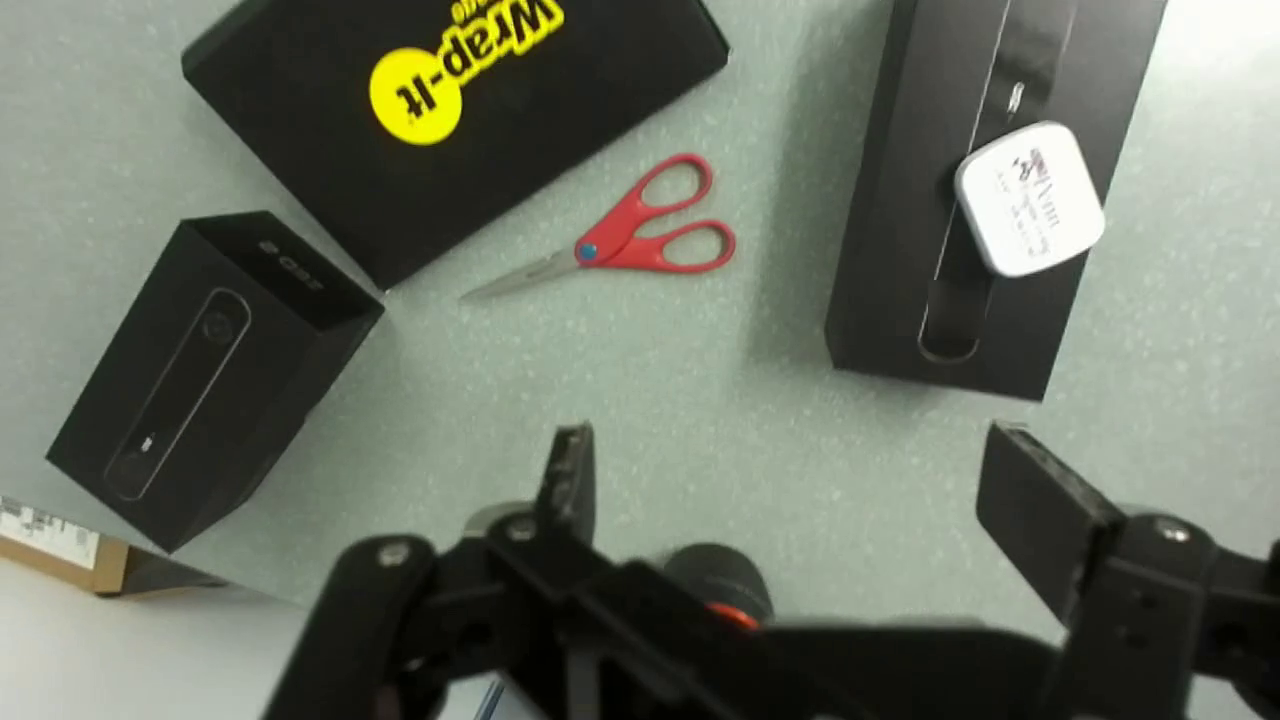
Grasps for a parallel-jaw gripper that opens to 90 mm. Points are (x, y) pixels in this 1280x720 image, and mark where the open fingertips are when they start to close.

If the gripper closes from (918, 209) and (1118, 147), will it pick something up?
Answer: Yes

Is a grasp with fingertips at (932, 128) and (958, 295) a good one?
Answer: No

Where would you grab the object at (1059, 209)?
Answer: [[943, 234], [1106, 163]]

